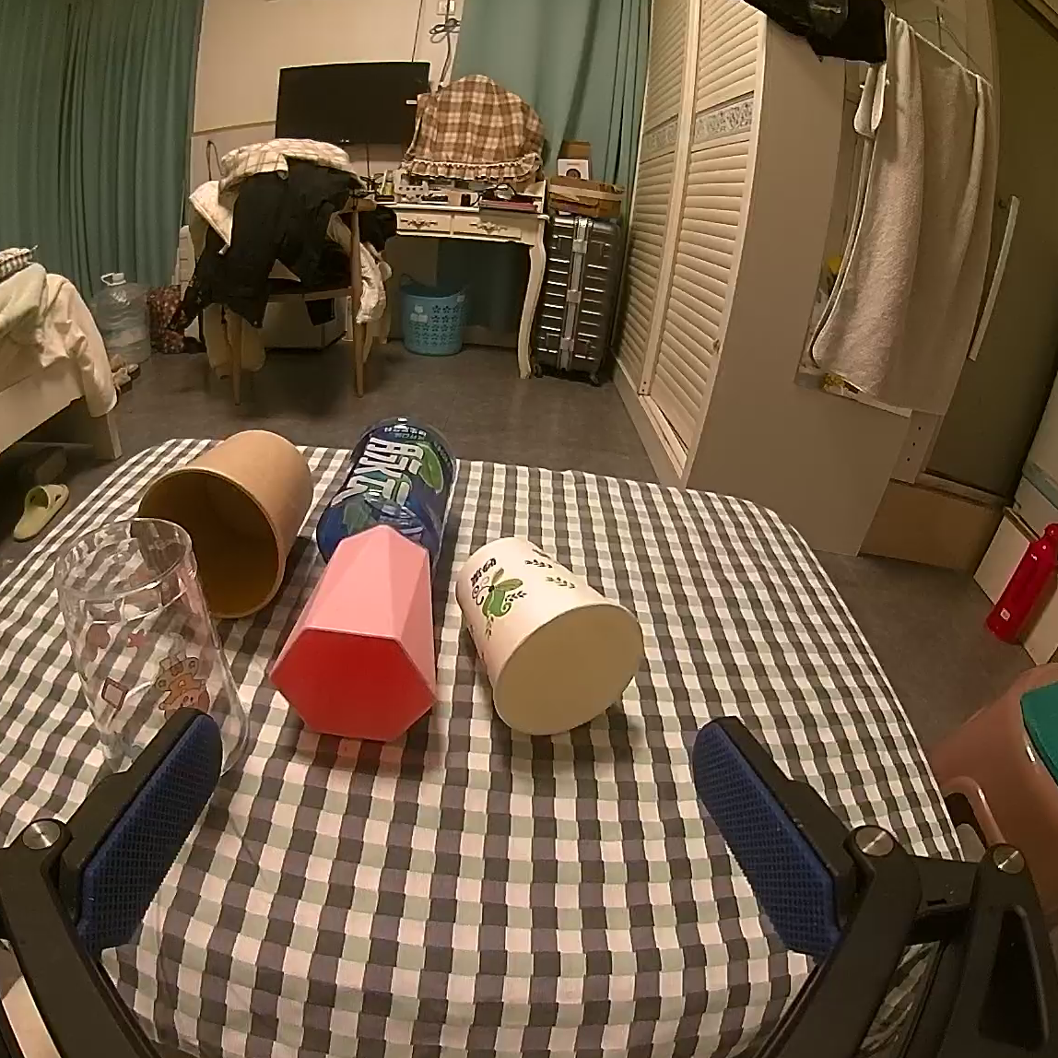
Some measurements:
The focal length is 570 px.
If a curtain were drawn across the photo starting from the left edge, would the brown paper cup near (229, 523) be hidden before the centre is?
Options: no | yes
yes
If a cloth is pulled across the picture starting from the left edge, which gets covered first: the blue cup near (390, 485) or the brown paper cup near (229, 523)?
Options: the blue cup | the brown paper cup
the brown paper cup
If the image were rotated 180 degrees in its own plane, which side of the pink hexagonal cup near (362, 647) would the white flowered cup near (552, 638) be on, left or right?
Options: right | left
left
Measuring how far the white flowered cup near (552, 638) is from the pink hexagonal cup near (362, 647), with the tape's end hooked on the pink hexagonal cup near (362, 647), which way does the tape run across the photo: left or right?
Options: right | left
right
